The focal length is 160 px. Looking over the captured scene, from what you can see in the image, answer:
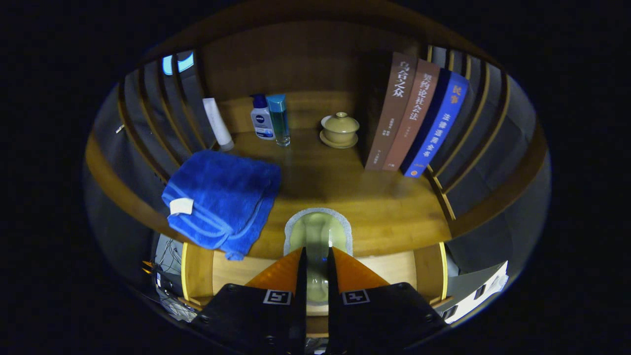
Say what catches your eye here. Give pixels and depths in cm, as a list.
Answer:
- white pump bottle (262,118): 30.5 cm
- drawer (389,268): 27.8 cm
- folded blue towel (222,196): 19.8 cm
- wooden countertop (345,192): 27.7 cm
- white tube (218,124): 27.9 cm
- saucer (338,145): 33.4 cm

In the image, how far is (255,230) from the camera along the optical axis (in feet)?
0.690

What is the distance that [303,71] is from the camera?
0.835 feet

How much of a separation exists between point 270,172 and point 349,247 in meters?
0.167

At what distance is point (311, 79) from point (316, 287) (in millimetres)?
390

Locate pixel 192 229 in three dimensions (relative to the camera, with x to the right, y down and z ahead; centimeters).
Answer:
(-19.7, 8.0, 18.3)

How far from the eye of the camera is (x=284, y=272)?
8.9cm

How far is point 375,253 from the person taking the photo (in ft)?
0.688

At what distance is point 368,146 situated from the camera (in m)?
0.290

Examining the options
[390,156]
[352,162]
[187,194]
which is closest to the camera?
[187,194]

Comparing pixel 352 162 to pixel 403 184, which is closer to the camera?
pixel 403 184

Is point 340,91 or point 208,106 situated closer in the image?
point 208,106

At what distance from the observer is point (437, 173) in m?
0.266

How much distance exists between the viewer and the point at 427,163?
0.259m

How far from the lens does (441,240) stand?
0.209 metres

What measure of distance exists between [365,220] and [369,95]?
26.5 cm

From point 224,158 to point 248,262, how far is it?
247mm

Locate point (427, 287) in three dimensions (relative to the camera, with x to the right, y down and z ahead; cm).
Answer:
(22.6, 24.9, 20.9)
